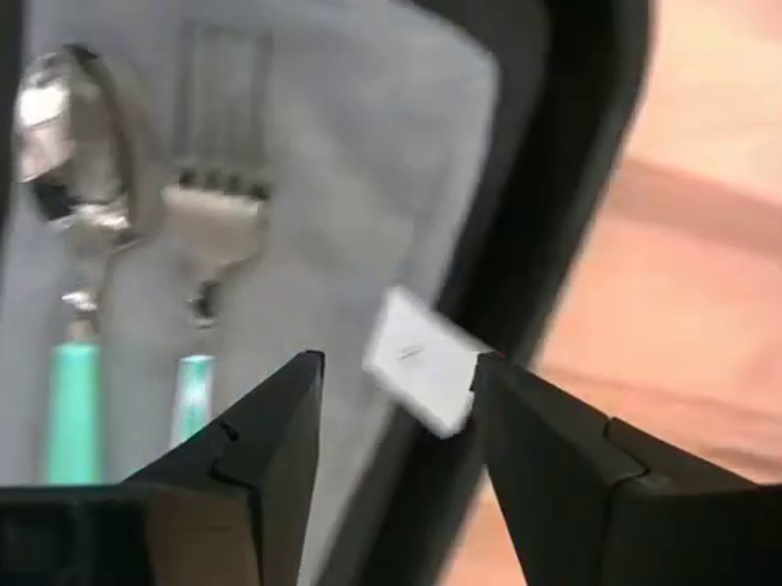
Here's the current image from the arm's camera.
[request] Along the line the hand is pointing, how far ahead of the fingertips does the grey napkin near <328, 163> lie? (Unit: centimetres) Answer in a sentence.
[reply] The approach depth from the fingertips to the grey napkin near <328, 163> is about 7.1 centimetres.
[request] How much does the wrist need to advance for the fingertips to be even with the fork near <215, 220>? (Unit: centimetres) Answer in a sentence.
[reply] The along-axis distance from the fingertips to the fork near <215, 220> works out to 6.4 centimetres.
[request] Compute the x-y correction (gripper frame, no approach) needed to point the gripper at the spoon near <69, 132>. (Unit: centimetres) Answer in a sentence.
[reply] The sideways and vertical offset from the gripper's axis to the spoon near <69, 132> is 9.4 centimetres left and 4.5 centimetres up.
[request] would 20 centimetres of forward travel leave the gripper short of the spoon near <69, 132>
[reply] No.
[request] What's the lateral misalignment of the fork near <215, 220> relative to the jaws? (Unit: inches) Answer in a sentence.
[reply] Centering the tool tip on the fork near <215, 220> calls for a sideways translation of 2.1 inches left.
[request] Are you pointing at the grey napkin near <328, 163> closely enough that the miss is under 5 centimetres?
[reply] Yes.
